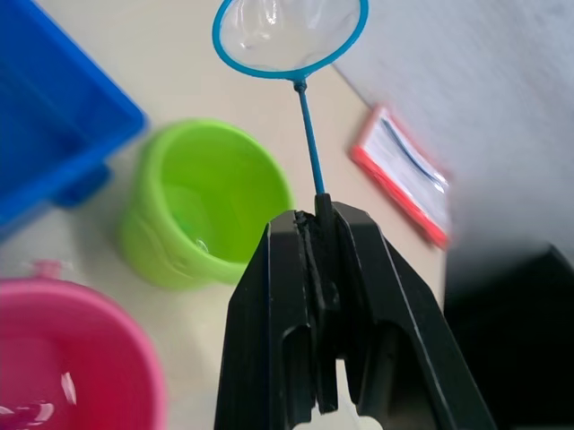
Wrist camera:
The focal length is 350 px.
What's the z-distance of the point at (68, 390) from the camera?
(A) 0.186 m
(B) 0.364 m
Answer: (A)
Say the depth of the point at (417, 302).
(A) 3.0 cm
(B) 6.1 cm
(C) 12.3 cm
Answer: (B)
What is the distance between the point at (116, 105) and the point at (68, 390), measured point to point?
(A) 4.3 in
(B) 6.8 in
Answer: (B)
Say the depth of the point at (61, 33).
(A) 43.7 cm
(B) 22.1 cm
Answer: (B)
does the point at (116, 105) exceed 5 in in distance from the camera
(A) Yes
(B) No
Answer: (A)
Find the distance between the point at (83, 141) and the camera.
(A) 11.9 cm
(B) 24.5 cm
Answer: (B)
